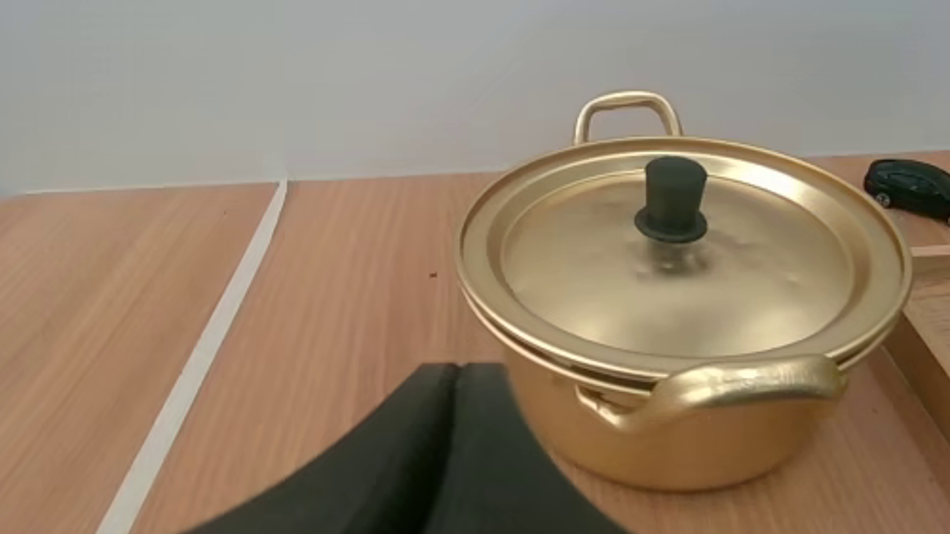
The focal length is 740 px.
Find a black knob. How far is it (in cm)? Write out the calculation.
Location: (671, 198)
Edge pixels: (670, 244), (673, 156)
Size in pixels = √((673 − 670)² + (244 − 156)²) = 88 px
Real size ≈ 3.3 cm
Distance from the camera = focal length × real size ÷ size in pixels = 740 × 3.3 ÷ 88 = 27.8 cm
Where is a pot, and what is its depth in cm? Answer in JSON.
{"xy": [681, 327], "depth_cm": 24.2}
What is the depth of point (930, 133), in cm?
50.4
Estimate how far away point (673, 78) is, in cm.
47.7
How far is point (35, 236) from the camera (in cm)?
45.0
